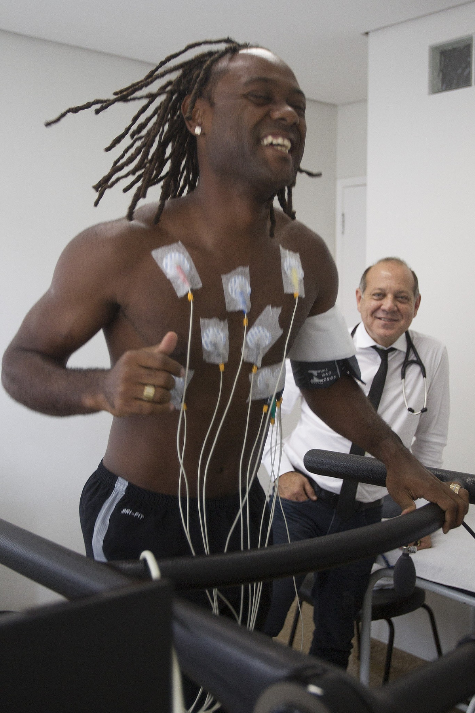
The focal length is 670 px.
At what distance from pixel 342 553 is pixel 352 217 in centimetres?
426

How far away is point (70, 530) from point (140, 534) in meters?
2.66

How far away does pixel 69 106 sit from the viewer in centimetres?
373

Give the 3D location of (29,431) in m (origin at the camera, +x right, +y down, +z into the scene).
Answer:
(-1.12, 0.41, 3.63)

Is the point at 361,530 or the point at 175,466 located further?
the point at 175,466

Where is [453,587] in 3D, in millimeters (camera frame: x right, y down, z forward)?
(708, 757, 2213)

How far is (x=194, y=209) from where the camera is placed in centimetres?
137

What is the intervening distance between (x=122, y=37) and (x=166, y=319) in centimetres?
287

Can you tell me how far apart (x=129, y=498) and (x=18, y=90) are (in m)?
2.88

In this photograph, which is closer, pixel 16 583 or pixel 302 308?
pixel 302 308

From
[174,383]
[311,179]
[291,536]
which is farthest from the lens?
[311,179]

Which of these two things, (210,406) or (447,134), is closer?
(210,406)

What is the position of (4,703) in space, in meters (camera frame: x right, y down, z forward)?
(-0.15, 0.22, 0.43)

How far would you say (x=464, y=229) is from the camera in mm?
3164

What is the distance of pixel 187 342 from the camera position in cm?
130

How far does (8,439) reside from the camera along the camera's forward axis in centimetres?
357

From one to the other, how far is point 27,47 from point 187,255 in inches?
111

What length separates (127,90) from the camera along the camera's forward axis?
4.87 feet

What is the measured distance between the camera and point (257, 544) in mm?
1499

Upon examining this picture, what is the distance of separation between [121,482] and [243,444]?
0.26 metres

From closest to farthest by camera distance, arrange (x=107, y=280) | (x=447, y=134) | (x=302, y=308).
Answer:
1. (x=107, y=280)
2. (x=302, y=308)
3. (x=447, y=134)

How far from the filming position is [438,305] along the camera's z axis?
3.27 meters

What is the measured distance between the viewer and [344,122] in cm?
495
